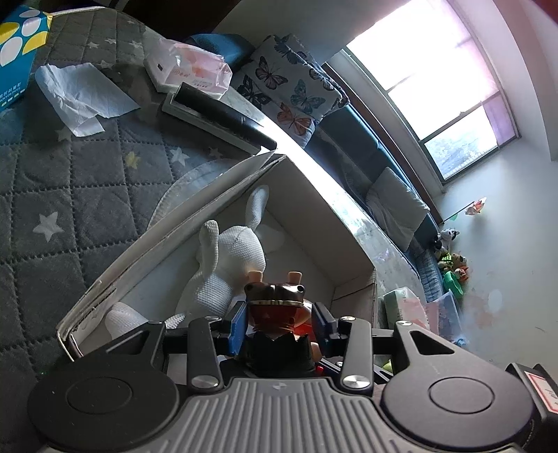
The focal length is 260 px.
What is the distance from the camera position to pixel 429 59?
1766 mm

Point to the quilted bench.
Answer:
(52, 195)

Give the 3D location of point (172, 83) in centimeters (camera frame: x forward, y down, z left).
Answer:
(26.5, -20.9, 14.0)

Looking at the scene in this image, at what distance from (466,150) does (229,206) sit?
3.248m

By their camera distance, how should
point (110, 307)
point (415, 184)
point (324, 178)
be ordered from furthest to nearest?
point (415, 184) → point (324, 178) → point (110, 307)

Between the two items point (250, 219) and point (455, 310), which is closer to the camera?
point (250, 219)

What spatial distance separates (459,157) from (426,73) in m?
1.095

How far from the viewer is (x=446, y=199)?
253.0cm

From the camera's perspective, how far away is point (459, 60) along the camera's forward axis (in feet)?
5.402

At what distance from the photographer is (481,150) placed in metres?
2.282

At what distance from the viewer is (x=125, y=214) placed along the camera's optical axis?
7.04 inches

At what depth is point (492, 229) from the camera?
6.160ft

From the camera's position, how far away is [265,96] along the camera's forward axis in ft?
4.153

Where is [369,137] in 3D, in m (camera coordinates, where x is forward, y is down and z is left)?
(1.693, -0.786, -0.641)

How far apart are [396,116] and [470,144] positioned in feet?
3.629

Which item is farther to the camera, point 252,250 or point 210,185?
point 252,250

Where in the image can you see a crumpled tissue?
(77, 91)

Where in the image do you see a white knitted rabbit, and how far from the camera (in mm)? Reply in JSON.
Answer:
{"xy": [230, 265], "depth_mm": 181}

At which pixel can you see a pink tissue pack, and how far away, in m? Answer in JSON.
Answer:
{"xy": [195, 70], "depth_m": 0.273}

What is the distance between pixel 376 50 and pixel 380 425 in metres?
2.771

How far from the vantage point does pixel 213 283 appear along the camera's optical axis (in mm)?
164

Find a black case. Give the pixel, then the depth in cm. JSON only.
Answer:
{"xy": [223, 115], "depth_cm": 29.8}
